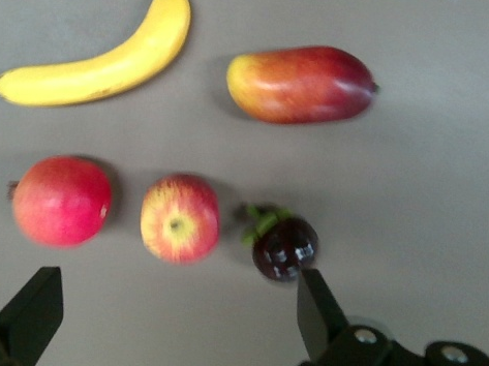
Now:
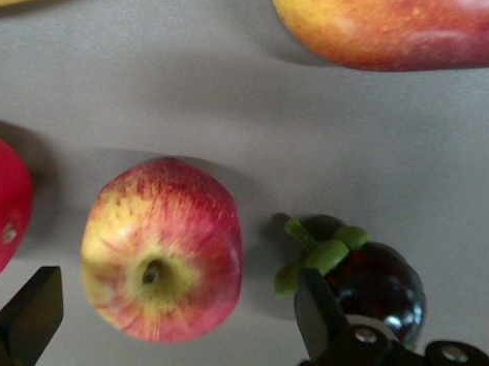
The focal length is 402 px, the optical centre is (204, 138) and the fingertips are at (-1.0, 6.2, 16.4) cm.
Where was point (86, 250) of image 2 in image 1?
[144, 212]
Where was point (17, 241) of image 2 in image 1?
[105, 216]
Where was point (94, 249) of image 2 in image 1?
[148, 211]
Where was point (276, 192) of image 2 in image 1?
[240, 190]
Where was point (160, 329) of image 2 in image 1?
[179, 251]
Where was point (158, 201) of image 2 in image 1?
[177, 189]
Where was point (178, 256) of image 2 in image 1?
[187, 215]
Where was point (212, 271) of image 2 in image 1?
[203, 223]
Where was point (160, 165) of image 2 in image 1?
[177, 175]
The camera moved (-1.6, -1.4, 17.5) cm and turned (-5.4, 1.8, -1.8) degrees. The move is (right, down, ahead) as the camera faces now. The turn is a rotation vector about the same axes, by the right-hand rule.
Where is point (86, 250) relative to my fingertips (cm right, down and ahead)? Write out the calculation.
Match in image 1: (144, 212)
Lens distortion: small
Without the rotation = (144, 212) rotated by (5.4, -1.8, 1.8) degrees = (130, 172)
Shift in y = 172 - 250 = -78 px
Pixels from centre = 172 - 138 = 34 px
Depth = (focal length * move down - pixels from centre * move ahead) / shift = (402 * (-1.4) - 34 * 17.5) / (-78) = (-562.8 - 595) / (-78) = -1157.8 / (-78) = 14.8 cm
Right of the camera = (x - centre x) * depth / focal length = (86 - 204) * 14.8 / 402 = -4.3 cm
Down from the camera = (y - centre y) * depth / focal length = (250 - 138) * 14.8 / 402 = 4.1 cm
Offset = (right, down, depth) - fingertips = (-4.3, 4.1, 14.8) - (-1.0, 6.2, 16.4) = (-3.3, -2.1, -1.6) cm
Between the fingers? no
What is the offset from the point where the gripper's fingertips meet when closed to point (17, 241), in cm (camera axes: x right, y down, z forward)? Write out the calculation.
Match in image 1: (105, 216)
Lens distortion: small
Without the rotation = (105, 216) rotated by (5.4, -1.8, 1.8) degrees = (91, 174)
Shift in x = 91 - 17 = 74 px
Pixels from centre = 91 - 204 = -113 px
Depth = (focal length * move right - pixels from centre * move ahead) / shift = (402 * (-1.6) - (-113) * 17.5) / 74 = (-643.2 - (-1977.5)) / 74 = 1334.3 / 74 = 18.0 cm
Right of the camera = (x - centre x) * depth / focal length = (17 - 204) * 18.0 / 402 = -8.4 cm
Down from the camera = (y - centre y) * depth / focal length = (241 - 138) * 18.0 / 402 = 4.6 cm
Offset = (right, down, depth) - fingertips = (-8.4, 4.6, 18.0) - (-1.0, 6.2, 16.4) = (-7.4, -1.6, 1.6) cm
Between the fingers? no
